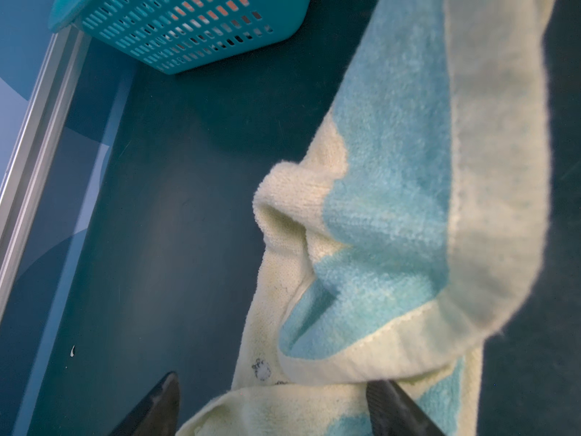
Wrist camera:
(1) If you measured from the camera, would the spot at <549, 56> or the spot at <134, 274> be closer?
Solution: the spot at <549, 56>
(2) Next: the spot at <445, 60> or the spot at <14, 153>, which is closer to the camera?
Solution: the spot at <445, 60>
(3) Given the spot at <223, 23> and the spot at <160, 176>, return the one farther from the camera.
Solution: the spot at <160, 176>
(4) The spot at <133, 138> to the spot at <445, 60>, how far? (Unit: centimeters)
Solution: 35.0cm
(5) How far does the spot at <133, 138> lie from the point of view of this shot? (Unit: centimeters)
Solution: 31.1cm
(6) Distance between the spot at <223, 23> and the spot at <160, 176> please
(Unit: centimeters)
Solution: 14.7cm
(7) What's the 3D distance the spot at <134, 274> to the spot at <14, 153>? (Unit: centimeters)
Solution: 19.0cm
